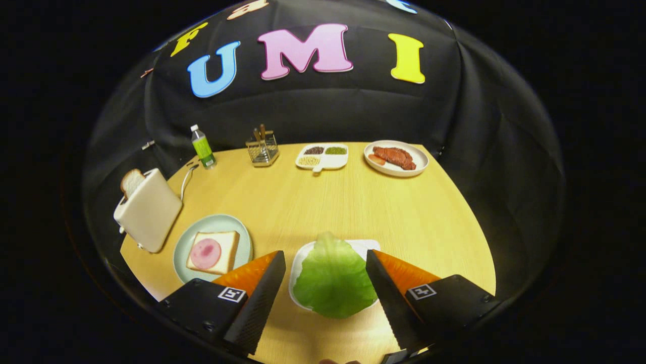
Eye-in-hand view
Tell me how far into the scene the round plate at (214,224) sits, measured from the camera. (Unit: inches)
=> Somewhere near 11.6 in.
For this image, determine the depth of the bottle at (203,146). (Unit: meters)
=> Roughly 0.495 m.
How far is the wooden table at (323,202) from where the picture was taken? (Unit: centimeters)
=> About 36.3 cm.
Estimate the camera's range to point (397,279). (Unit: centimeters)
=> It's about 8.9 cm away.
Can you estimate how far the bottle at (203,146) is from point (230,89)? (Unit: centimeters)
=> The distance is about 31.5 cm.
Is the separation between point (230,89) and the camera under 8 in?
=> Nope.
